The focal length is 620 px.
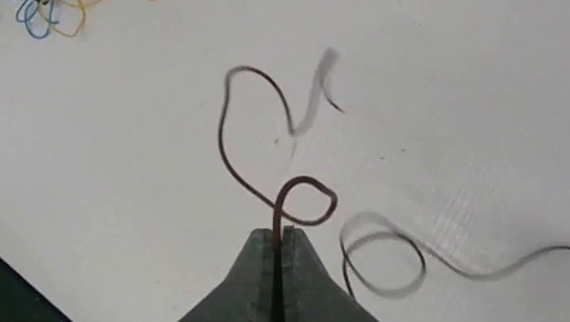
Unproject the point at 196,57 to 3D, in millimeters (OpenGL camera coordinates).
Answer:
(-77, 90, -527)

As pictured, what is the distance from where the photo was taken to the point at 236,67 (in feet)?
1.67

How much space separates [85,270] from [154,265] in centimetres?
7.4

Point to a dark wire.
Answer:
[238,176]

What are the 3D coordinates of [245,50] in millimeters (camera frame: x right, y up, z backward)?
(-34, 93, -508)

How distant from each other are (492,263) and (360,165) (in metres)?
0.12

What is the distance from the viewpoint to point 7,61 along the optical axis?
617 mm

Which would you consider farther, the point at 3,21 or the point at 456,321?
the point at 3,21

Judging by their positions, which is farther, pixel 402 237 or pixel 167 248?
pixel 167 248

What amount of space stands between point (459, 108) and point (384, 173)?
0.232ft

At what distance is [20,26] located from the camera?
615mm

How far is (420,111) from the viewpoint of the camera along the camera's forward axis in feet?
1.45

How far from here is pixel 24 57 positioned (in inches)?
23.92

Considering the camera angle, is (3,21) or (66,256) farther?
(3,21)

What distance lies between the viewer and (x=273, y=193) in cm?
48.5

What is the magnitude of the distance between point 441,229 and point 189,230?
0.21 m

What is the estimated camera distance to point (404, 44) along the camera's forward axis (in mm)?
452

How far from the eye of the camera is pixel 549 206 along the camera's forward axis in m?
0.40
